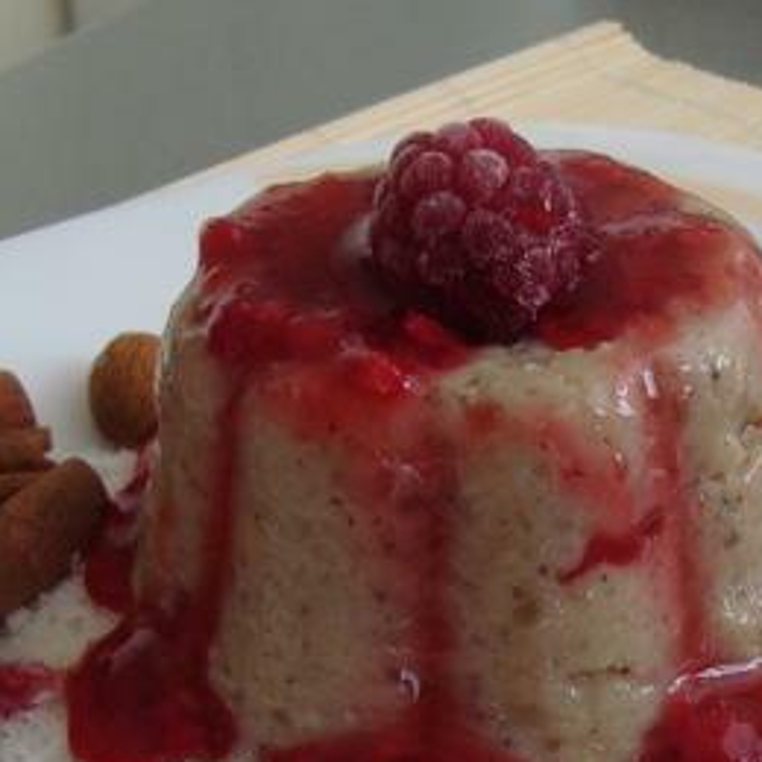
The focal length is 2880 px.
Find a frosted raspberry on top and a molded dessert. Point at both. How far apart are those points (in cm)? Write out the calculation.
Frosted raspberry on top: pixel (479, 230), depth ≈ 28.5 cm
Molded dessert: pixel (479, 482), depth ≈ 29.3 cm
Gap across the image ≈ 2.5 cm
Depth gap = 29.3 − 28.5 = 0.8 cm
Total distance = √(gap across the image² + depth gap²) = √(2.5² + 0.8²) = 2.6 cm
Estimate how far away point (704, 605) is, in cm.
31.1
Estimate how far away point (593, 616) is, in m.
0.30
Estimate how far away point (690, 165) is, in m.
0.38
